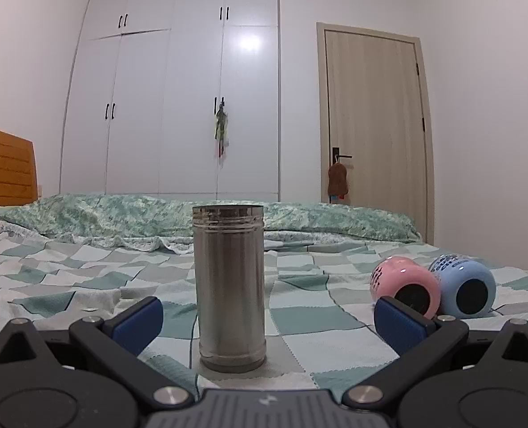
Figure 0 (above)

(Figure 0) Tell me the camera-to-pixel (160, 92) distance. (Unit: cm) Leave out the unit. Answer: 229.9
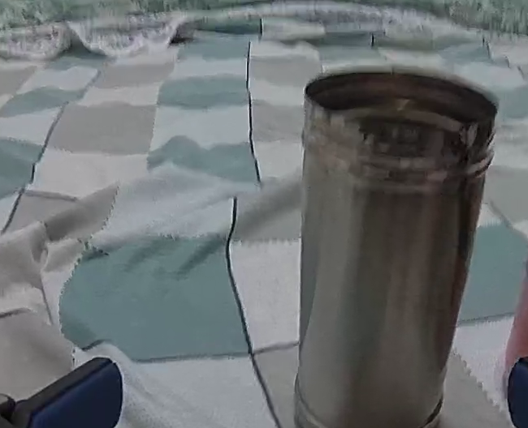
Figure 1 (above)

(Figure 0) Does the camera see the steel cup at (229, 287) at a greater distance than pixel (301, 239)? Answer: no
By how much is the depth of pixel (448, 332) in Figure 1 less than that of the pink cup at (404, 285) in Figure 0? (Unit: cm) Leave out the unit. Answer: 13.8
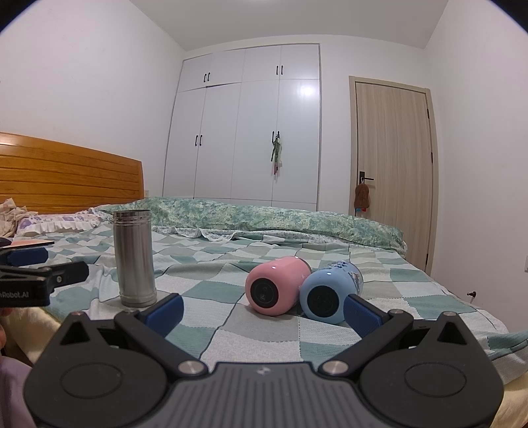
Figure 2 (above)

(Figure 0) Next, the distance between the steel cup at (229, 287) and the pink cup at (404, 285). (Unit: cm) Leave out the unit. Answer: 20.7
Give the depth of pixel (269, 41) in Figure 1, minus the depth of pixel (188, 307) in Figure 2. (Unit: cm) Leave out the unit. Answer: 55.7
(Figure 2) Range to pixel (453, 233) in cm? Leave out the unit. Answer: 167.9
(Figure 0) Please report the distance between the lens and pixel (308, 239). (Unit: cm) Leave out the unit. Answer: 108.4
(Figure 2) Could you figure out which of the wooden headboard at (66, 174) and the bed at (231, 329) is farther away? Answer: wooden headboard
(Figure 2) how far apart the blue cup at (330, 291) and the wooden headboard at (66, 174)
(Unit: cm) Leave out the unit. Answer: 184.5
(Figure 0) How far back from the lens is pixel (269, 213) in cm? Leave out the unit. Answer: 117.3
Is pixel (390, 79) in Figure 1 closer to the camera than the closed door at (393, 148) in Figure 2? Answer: yes
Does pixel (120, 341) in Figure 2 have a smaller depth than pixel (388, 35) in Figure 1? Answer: yes
